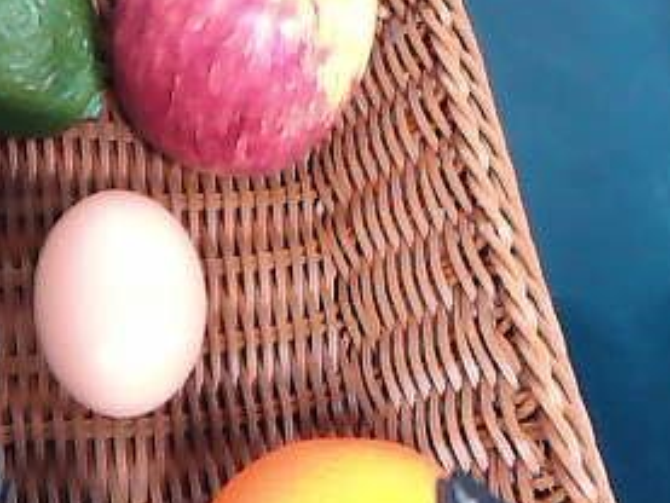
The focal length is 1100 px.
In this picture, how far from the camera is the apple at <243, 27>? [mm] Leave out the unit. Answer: 269
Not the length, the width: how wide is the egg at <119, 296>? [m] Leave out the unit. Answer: 0.043
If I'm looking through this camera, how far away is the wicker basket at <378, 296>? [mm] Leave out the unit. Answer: 313
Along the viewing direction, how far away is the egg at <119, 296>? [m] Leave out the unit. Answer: 0.265
